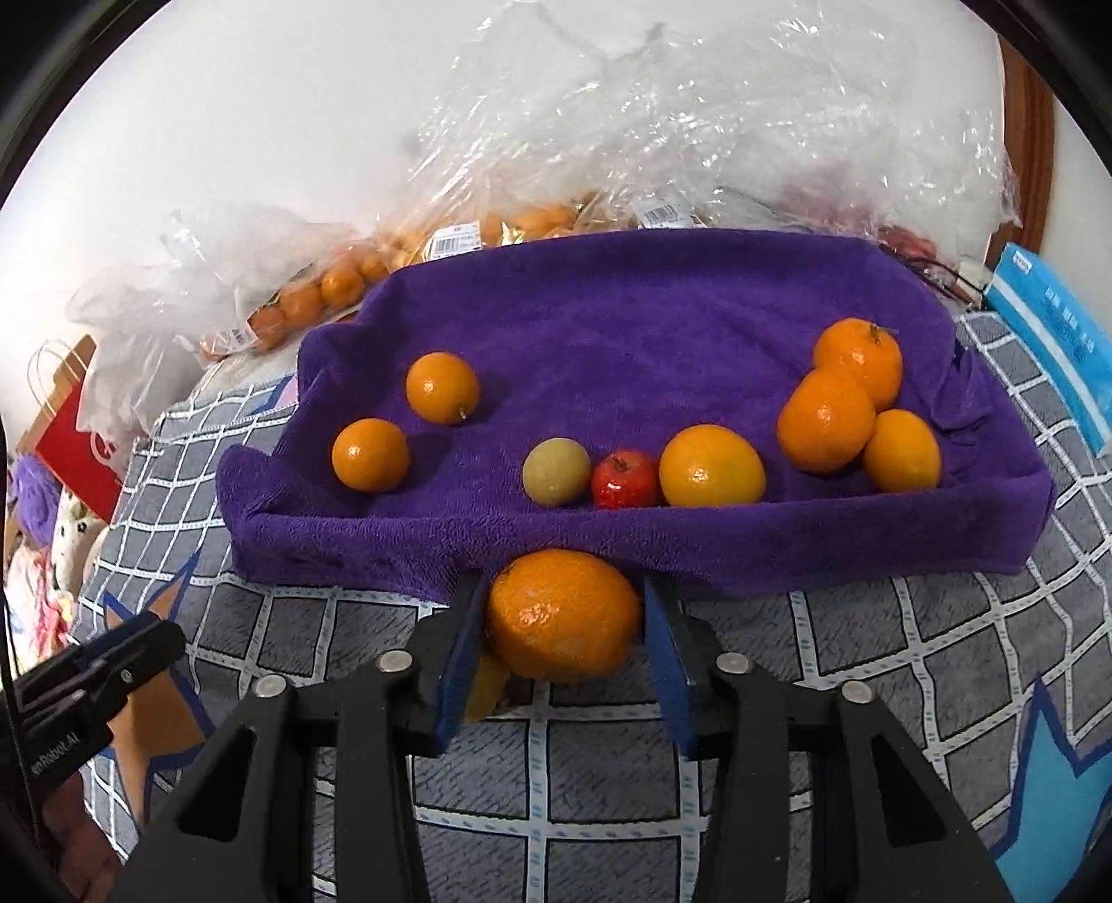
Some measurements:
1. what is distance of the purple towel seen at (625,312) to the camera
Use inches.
9.1 in
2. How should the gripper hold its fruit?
Hold it gently but firmly around its sides so it isn't crushed or dropped.
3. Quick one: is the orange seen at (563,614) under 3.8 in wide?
yes
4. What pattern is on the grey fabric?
It has a white grid of crossing lines with some large, colourful star shapes.
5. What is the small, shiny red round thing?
A small red fruit, like an apple
